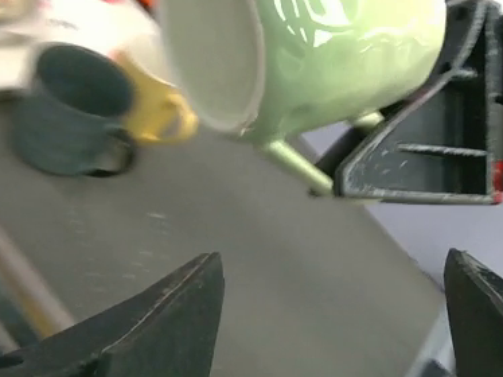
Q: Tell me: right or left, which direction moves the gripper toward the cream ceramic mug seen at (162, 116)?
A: Left
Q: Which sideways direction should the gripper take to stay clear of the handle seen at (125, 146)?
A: Right
